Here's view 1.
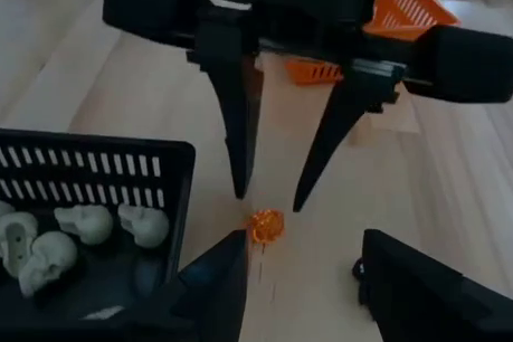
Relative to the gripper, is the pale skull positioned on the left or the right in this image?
left
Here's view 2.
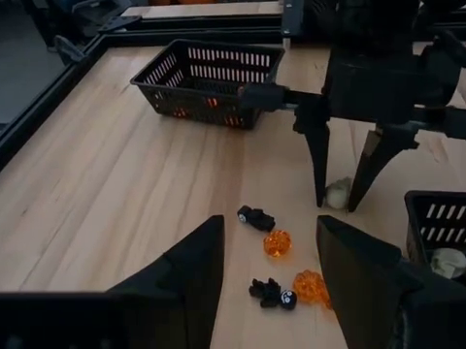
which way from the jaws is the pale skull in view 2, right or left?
right
